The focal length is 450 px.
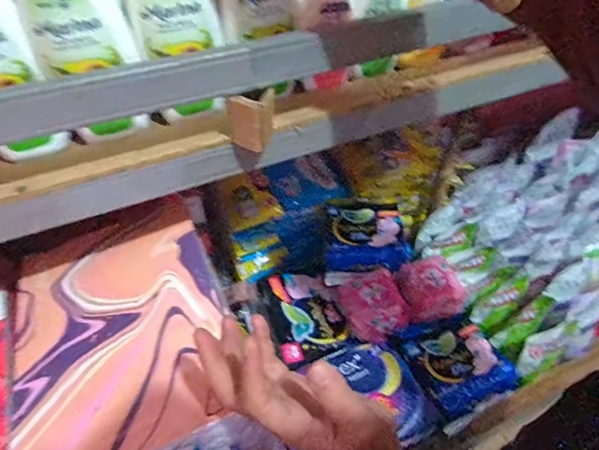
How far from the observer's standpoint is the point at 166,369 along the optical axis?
356mm

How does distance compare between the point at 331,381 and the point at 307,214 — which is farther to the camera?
the point at 307,214

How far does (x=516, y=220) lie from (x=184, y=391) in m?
0.628

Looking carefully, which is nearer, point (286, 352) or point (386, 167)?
point (286, 352)

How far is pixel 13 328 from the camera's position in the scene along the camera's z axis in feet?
1.320

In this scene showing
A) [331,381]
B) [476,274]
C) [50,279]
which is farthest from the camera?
[476,274]

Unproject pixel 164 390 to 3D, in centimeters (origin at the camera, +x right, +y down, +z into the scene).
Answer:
(-10.5, 12.9, 34.6)

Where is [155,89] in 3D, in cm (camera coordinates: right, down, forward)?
(-10.2, -9.6, 31.6)

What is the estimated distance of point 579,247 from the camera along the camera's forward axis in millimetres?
725

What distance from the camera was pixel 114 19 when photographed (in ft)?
1.055

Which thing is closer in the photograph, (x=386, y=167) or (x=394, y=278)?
(x=394, y=278)

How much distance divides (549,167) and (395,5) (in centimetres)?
56.9

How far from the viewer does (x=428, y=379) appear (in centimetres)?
60.1

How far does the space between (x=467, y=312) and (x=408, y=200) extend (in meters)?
0.239

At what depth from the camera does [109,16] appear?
0.318 metres

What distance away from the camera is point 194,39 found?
0.352m

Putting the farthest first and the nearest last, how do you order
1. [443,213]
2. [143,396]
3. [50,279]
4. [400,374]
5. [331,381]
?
1. [443,213]
2. [400,374]
3. [50,279]
4. [143,396]
5. [331,381]

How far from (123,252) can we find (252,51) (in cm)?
24.6

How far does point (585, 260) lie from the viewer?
2.204 ft

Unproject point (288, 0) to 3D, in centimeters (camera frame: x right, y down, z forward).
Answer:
(-0.9, -18.1, 36.0)

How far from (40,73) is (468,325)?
60.9 centimetres

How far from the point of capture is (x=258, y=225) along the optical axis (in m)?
0.709

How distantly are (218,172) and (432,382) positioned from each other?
411 mm
